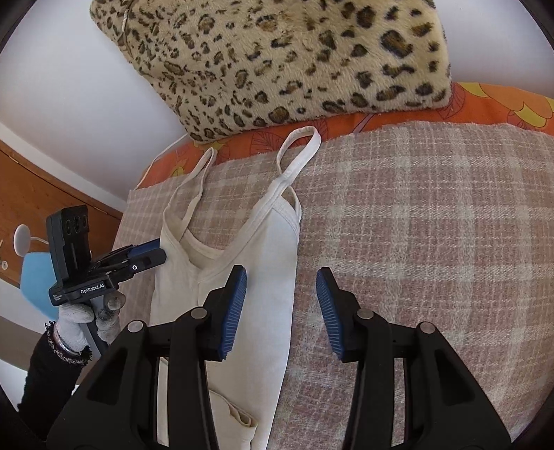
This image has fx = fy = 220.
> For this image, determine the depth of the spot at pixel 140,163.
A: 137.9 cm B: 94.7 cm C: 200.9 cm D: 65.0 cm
D
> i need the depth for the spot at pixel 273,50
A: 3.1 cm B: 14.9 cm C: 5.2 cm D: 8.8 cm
B
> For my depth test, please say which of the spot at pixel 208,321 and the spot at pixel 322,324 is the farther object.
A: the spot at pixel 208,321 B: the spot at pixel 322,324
B
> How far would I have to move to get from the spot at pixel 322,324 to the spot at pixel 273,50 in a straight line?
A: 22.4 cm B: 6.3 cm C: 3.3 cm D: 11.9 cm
A
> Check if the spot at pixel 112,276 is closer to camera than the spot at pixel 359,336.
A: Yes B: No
B
